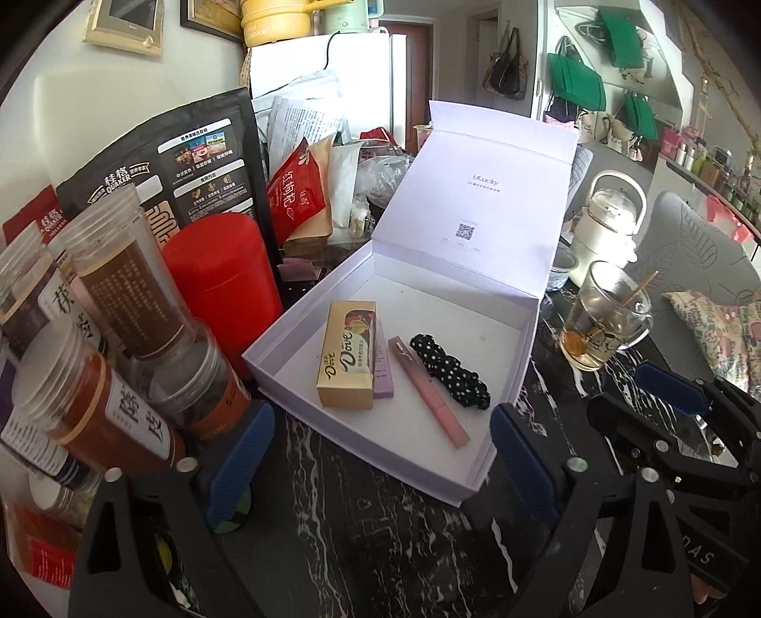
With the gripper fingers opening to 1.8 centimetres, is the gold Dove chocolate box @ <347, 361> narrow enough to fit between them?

No

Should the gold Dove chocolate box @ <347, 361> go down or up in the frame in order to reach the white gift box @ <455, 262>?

up

